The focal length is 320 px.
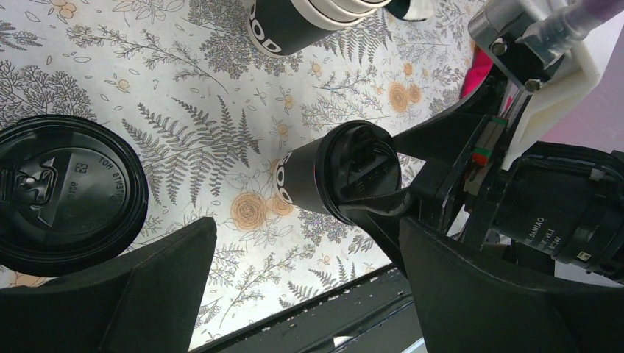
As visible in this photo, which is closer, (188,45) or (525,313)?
(525,313)

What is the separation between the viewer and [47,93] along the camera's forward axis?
0.772 ft

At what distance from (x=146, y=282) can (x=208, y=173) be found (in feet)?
0.747

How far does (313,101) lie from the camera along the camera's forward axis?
1.250ft

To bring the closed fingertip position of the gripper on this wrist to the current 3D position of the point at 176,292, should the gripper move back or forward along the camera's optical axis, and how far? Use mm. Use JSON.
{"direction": "back", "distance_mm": 45}

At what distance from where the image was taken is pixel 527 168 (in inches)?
6.44

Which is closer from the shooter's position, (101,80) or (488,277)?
(488,277)

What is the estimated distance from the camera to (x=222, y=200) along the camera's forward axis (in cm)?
31.0

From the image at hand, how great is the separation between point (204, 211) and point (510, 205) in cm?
24.8

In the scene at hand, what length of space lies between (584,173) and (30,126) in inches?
11.82

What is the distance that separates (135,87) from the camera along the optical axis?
270 mm

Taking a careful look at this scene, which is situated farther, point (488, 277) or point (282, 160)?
point (282, 160)

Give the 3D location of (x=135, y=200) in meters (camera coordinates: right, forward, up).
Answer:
(-0.127, 0.224, -0.015)

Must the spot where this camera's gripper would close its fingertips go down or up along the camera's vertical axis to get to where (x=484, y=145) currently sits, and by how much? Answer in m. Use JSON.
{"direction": "up", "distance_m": 0.035}

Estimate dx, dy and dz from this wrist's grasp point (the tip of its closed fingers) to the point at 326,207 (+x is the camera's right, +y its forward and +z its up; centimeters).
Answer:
(1.2, 10.7, -0.3)

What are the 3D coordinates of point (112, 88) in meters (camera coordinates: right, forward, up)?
(-0.167, 0.260, 0.076)

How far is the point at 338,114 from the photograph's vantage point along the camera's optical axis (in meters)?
0.403

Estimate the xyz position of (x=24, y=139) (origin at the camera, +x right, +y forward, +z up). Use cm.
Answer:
(-16.9, 18.4, 2.4)

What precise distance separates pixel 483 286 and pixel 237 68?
1.019 ft

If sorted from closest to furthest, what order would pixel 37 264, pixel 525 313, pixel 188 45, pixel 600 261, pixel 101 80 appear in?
pixel 525 313
pixel 600 261
pixel 37 264
pixel 101 80
pixel 188 45

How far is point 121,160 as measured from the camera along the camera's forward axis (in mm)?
220

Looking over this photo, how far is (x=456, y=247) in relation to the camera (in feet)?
0.332

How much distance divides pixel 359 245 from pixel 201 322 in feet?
0.686

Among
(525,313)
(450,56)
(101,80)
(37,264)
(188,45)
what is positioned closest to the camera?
(525,313)

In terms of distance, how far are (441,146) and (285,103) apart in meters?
0.184

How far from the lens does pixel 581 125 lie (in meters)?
0.659

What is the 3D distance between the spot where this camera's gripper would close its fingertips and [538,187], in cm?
11.7
